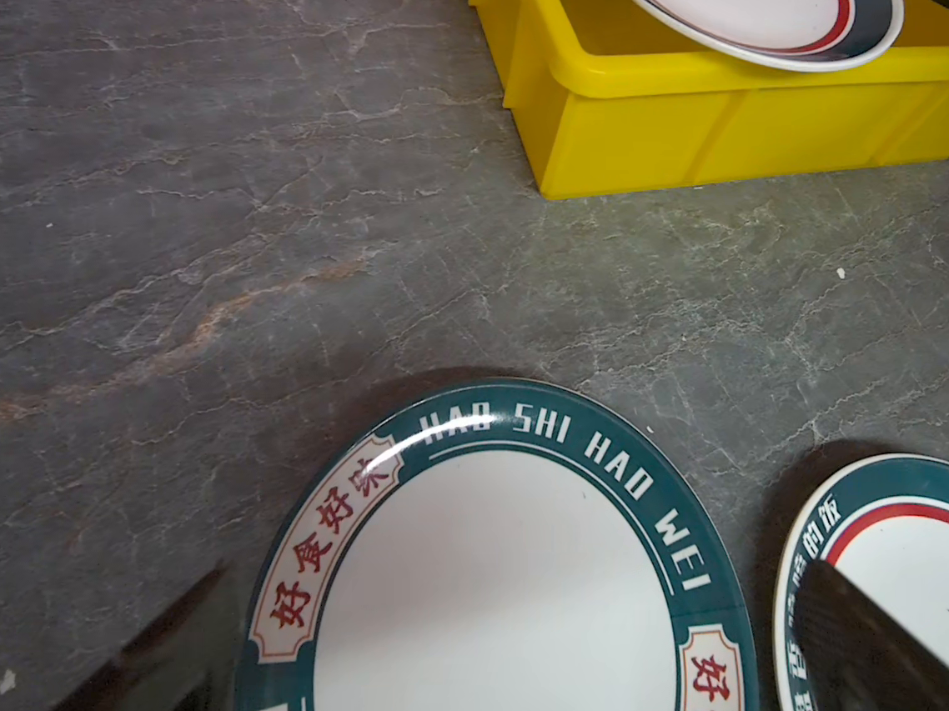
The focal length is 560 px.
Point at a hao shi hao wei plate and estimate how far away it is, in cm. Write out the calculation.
Position in the image: (499, 613)
Edge pixels: (259, 578), (735, 578)
Span in the image = 735 - 259 = 476 px
Physical span ~ 17.8 cm
Depth = focal length * physical span / span in the image = 560 * 17.8 / 476 = 20.9 cm
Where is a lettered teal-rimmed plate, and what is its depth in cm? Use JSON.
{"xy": [938, 543], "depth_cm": 25.8}
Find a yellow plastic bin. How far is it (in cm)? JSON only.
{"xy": [638, 109], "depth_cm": 28.0}
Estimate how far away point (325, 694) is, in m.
0.189
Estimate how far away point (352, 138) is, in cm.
32.8
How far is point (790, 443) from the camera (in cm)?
27.9
